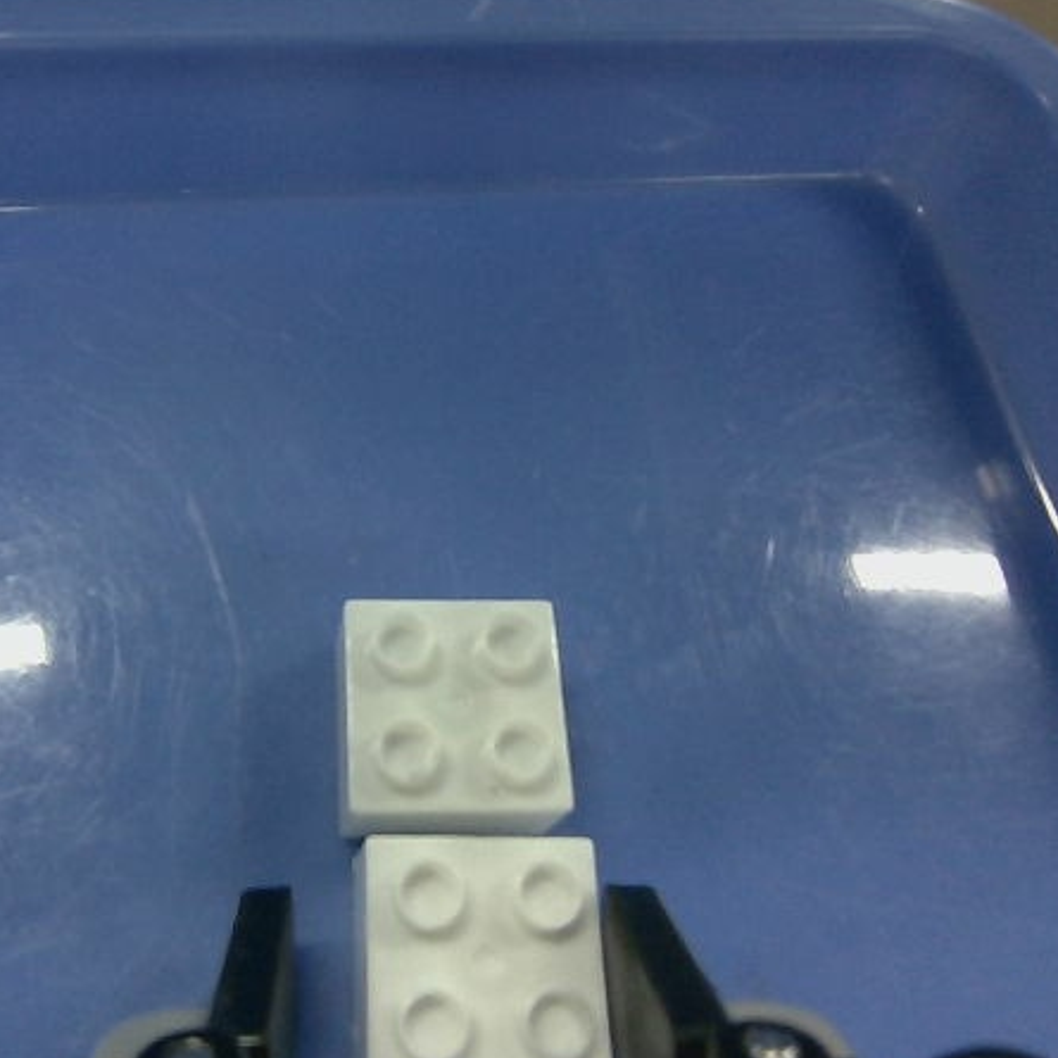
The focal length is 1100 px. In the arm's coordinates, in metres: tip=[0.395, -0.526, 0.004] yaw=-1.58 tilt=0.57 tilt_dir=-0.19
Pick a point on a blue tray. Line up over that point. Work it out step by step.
Blue tray: at (79, 338)
Where the gripper would land: (450, 959)
Error right in the picture ~ -0.064 m
Error up in the picture ~ 0.108 m
Picture right, in the arm's axes = (cos(yaw), sin(yaw)) = (cos(-1.58), sin(-1.58)) = (-0.009, -1.000)
Picture up, in the arm's axes = (-sin(yaw), cos(yaw)) = (1.000, -0.009)
Move = error right * picture right + error up * picture up = -0.064 * (-0.009, -1.000) + 0.108 * (1.000, -0.009) = (0.109, 0.063) m
Goal = tip + move = (0.395, -0.526) + (0.109, 0.063) = (0.504, -0.463) m
Distance to move = sqrt(0.109**2 + 0.063**2) = 0.126 m
Already lined up (within 0.02 m)? 0.126 >= 0.02, so no
